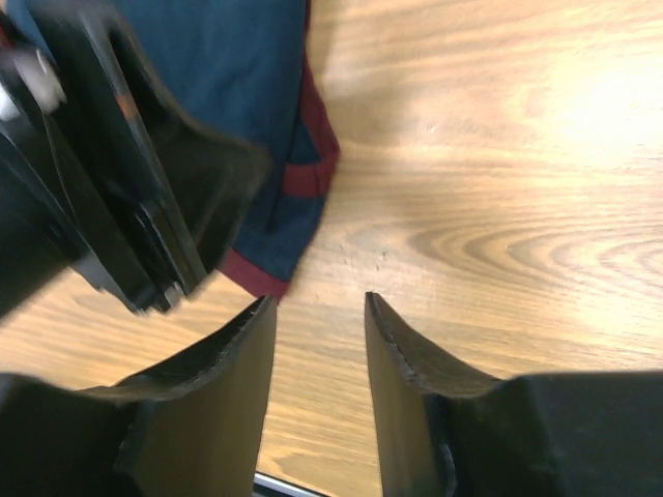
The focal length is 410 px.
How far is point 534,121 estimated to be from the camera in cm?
19.0

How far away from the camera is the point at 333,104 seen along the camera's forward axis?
8.86 inches

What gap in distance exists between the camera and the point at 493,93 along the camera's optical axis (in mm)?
194

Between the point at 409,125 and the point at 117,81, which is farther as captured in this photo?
the point at 409,125

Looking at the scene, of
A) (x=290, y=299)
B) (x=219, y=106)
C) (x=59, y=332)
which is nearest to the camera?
(x=219, y=106)

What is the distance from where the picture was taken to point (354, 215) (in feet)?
0.765

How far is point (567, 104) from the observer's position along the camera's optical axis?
18.4 centimetres

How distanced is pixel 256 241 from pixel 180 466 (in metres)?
0.195

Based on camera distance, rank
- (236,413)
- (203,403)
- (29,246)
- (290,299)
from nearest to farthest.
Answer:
(203,403)
(236,413)
(29,246)
(290,299)

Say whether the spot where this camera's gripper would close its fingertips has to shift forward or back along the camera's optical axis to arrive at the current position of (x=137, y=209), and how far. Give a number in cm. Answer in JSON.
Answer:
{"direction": "back", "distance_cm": 2.3}

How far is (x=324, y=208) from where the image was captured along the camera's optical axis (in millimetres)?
239

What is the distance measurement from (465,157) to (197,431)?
18.2 cm

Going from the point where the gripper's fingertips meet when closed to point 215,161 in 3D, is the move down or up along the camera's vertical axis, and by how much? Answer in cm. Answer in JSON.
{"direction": "up", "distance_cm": 5.5}

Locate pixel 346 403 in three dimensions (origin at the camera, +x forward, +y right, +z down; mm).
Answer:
(261, 8, 97)

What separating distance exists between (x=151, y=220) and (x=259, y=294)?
0.454 ft

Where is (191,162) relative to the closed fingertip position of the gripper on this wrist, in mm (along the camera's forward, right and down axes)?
(2, -48, -52)

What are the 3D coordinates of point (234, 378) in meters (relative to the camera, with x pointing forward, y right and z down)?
(0.087, -0.021, 0.027)

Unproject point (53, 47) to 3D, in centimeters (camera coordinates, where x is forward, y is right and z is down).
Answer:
(9.9, -6.9, -5.0)

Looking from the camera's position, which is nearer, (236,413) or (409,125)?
(236,413)

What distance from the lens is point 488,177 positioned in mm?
203

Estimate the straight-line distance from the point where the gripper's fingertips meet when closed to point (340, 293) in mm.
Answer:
98

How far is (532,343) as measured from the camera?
0.690ft

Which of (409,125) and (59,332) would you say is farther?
(59,332)

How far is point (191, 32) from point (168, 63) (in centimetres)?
2.3

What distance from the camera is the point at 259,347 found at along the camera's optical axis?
114mm

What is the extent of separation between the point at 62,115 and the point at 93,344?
0.957ft

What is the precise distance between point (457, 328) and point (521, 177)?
0.086 meters
